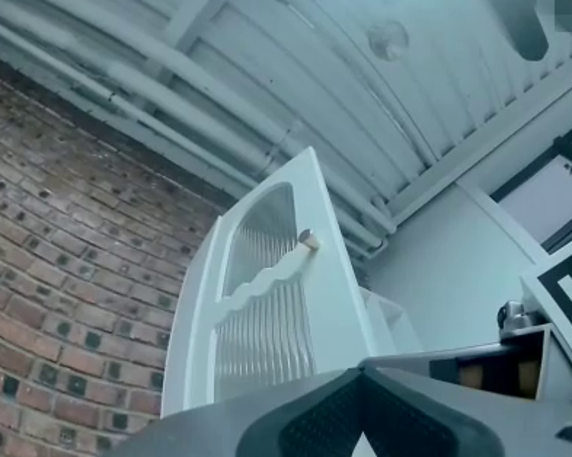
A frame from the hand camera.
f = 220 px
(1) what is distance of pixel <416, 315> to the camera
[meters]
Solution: 1.171 meters
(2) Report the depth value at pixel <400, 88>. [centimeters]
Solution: 120.3 centimeters
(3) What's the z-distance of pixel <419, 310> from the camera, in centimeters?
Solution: 116.9 centimeters
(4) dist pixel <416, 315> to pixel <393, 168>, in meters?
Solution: 1.134 meters
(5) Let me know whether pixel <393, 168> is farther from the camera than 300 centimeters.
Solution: no
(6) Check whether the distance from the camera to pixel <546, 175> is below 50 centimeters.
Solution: no
